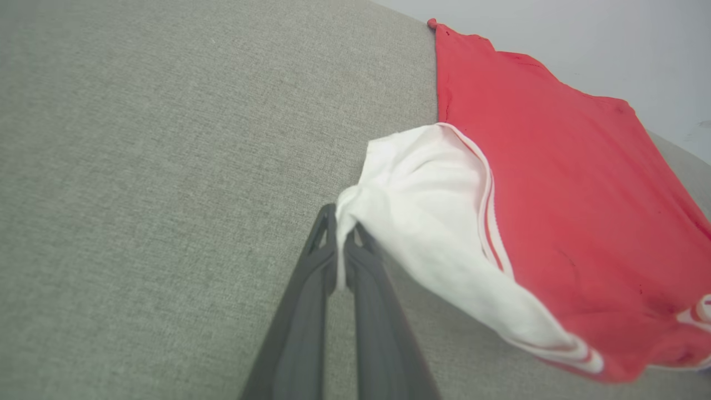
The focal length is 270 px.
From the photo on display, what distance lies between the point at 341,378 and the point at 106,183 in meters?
0.160

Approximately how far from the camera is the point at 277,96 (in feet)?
0.655

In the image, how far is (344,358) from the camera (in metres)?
0.133

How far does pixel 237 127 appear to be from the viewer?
0.177 m

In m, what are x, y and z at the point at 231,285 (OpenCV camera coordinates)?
(-0.061, 0.048, 0.135)

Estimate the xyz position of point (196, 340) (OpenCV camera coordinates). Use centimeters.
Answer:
(-7.2, 6.9, 12.2)

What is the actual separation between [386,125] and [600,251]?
0.635 ft

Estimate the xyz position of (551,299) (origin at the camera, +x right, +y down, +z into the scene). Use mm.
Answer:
(131, 72, 173)

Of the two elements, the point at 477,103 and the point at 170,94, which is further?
the point at 477,103

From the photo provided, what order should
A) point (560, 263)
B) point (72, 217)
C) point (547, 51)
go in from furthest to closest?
1. point (547, 51)
2. point (560, 263)
3. point (72, 217)

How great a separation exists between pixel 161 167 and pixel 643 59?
0.840 meters

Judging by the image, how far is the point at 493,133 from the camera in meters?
0.250

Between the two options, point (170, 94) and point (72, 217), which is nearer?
point (72, 217)

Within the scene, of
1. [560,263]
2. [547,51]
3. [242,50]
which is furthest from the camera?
[547,51]

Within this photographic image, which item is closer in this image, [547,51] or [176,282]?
[176,282]

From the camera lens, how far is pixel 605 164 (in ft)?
0.901

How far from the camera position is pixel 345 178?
0.178 m

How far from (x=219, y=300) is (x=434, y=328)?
0.115 m

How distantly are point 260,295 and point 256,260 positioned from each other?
1.8 cm

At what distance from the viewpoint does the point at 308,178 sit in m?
0.172

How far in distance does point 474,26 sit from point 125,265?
0.658m

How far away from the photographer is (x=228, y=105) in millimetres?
184

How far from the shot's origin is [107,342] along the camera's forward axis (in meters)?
0.113
